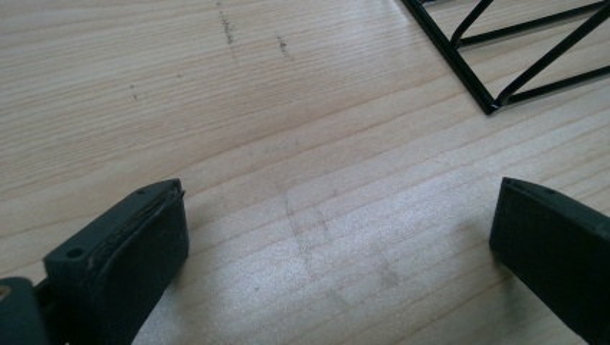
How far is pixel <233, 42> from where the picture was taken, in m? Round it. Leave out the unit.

0.14

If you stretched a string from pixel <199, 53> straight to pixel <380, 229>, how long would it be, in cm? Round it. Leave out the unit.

10

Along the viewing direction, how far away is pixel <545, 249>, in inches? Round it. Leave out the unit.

3

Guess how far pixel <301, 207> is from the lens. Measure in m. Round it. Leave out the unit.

0.10

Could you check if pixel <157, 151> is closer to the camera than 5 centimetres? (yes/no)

no

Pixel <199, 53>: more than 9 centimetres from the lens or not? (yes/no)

yes

